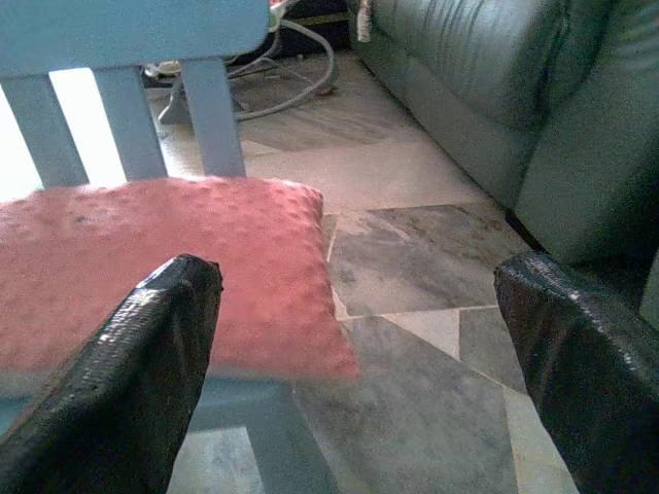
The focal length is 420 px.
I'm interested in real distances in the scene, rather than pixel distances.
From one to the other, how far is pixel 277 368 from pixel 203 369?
0.703ft

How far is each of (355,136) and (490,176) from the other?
491 millimetres

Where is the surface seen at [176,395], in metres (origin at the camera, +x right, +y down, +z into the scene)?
(-0.027, 0.027, 0.075)

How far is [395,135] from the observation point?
1219 millimetres

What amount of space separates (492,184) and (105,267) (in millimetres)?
747

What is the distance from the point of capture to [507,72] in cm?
66.4

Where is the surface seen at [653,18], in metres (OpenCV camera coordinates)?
(0.389, -0.274, 0.497)

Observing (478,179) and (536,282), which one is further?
(478,179)

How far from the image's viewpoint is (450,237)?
0.885 metres

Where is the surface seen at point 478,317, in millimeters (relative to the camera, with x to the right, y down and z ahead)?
(269, 127, 744)

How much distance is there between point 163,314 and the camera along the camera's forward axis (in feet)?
0.228

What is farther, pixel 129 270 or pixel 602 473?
pixel 129 270

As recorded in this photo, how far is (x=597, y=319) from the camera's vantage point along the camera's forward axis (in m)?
0.067

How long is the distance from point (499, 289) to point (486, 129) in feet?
2.555

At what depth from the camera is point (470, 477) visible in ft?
1.821

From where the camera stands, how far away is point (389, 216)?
37.27 inches

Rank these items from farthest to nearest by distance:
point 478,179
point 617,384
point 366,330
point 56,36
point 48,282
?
point 478,179
point 366,330
point 56,36
point 48,282
point 617,384

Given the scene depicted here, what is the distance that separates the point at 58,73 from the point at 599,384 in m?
0.521

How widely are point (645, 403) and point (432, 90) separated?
3.270 feet

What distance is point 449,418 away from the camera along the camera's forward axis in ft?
2.013

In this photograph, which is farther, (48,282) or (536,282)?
(48,282)

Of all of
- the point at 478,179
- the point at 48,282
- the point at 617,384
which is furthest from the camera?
the point at 478,179

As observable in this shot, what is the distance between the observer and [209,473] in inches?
22.81
